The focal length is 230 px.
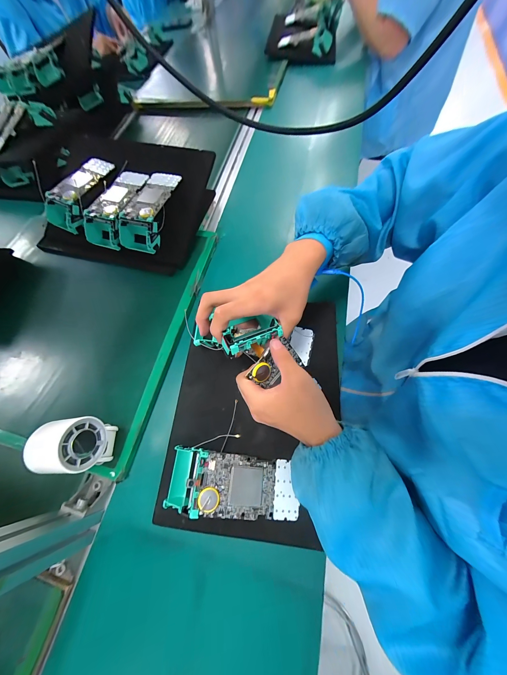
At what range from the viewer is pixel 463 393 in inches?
7.42

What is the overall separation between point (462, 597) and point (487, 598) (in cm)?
3.2

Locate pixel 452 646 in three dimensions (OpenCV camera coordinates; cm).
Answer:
(16.2, 25.2, 18.6)

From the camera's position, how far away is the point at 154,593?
0.286m

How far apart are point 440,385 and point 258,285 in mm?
198

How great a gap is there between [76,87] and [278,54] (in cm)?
79.3

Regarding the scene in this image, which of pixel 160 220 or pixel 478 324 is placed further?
pixel 160 220

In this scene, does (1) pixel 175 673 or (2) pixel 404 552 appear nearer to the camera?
(2) pixel 404 552

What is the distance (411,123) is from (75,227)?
1.360 m

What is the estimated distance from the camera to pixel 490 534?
0.163 meters

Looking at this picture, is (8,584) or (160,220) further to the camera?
(160,220)

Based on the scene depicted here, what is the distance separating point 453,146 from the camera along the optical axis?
0.260 m

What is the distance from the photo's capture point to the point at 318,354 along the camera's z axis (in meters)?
0.389

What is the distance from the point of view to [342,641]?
74.1 centimetres

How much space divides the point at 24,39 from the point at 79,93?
45.7cm

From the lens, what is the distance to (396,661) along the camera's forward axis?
0.203 metres

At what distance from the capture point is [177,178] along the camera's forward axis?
46.3 cm

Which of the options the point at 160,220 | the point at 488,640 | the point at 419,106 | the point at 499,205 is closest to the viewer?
the point at 488,640

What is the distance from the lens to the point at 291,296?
25.5cm

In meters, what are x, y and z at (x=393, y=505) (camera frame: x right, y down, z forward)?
(0.125, 0.151, 0.205)

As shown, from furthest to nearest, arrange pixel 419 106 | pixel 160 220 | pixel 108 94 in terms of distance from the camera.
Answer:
pixel 419 106 → pixel 108 94 → pixel 160 220

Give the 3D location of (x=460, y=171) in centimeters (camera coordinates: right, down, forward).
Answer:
(22.4, -18.0, 24.7)

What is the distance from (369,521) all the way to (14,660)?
0.433 m
